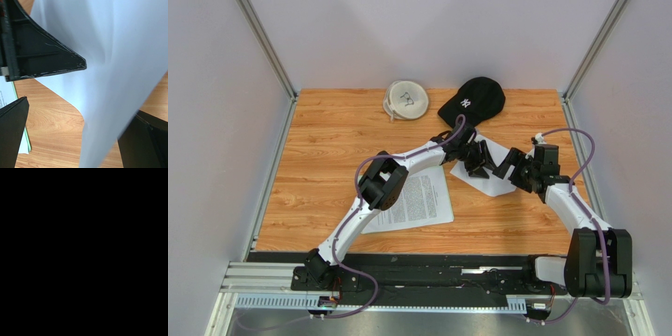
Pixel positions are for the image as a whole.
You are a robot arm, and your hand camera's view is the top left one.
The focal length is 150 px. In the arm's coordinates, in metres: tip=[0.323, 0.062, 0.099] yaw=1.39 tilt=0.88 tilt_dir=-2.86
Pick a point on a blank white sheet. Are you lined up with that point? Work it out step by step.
Blank white sheet: pixel (118, 63)
Going straight down, the gripper lands at: (96, 89)
Offset right in the picture: about 0.032 m
Offset up in the picture: about 0.038 m
Picture right, in the arm's axes = (cos(yaw), sin(yaw)) = (cos(1.39), sin(1.39)) = (0.180, 0.984)
Picture up, in the arm's axes = (-sin(yaw), cos(yaw)) = (-0.984, 0.180)
Move = offset right * picture right + offset up * picture up = 0.032 * (0.180, 0.984) + 0.038 * (-0.984, 0.180) = (-0.032, 0.038) m
New position = tip + move = (0.323, 0.062) + (-0.032, 0.038) = (0.291, 0.100) m
Distance to move = sqrt((-0.032)^2 + 0.038^2) = 0.050 m
Lined up (within 0.02 m)? 0.050 >= 0.02, so no
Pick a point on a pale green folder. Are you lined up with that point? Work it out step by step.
Pale green folder: pixel (27, 140)
Going straight down, the gripper lands at: (96, 89)
Offset right in the picture: about -0.147 m
Offset up in the picture: about -0.119 m
Picture right, in the arm's axes = (cos(yaw), sin(yaw)) = (cos(1.39), sin(1.39)) = (0.180, 0.984)
Picture up, in the arm's axes = (-sin(yaw), cos(yaw)) = (-0.984, 0.180)
Move = offset right * picture right + offset up * picture up = -0.147 * (0.180, 0.984) + (-0.119) * (-0.984, 0.180) = (0.091, -0.166) m
New position = tip + move = (0.323, 0.062) + (0.091, -0.166) = (0.414, -0.104) m
Distance to move = sqrt(0.091^2 + (-0.166)^2) = 0.189 m
Lined up (within 0.02 m)? 0.189 >= 0.02, so no
